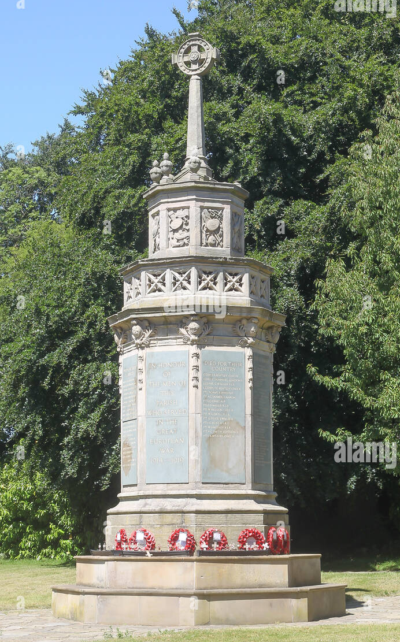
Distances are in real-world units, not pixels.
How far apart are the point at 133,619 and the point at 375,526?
62.3 feet

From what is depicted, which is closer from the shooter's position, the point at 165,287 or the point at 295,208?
the point at 165,287

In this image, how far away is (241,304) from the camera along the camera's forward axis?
52.7ft

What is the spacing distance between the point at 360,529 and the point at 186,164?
1775cm

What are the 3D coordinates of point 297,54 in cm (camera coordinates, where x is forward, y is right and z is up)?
(2862, 318, 866)

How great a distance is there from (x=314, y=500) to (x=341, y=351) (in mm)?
5089

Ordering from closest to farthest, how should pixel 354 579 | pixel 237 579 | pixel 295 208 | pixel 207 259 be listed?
pixel 237 579 → pixel 207 259 → pixel 354 579 → pixel 295 208

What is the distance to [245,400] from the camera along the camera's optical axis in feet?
52.0

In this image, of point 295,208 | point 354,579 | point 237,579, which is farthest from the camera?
point 295,208

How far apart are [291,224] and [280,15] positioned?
28.4ft

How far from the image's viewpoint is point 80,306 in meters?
26.8

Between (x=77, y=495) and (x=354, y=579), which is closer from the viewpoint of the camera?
(x=354, y=579)

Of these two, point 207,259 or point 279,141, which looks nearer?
point 207,259

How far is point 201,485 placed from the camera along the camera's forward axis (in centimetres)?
1531

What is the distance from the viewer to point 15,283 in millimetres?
30103

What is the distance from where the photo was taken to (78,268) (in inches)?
1084

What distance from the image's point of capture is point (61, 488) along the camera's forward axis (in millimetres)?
27703

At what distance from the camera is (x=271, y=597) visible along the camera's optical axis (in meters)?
13.2

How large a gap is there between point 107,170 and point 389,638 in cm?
2148

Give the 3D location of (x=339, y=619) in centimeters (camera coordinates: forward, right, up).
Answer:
(1355, 215, -462)

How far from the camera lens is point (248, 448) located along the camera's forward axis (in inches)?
617

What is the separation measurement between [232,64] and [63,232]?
892 cm

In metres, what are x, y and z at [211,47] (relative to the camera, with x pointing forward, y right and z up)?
(18.58, 0.25, 5.76)
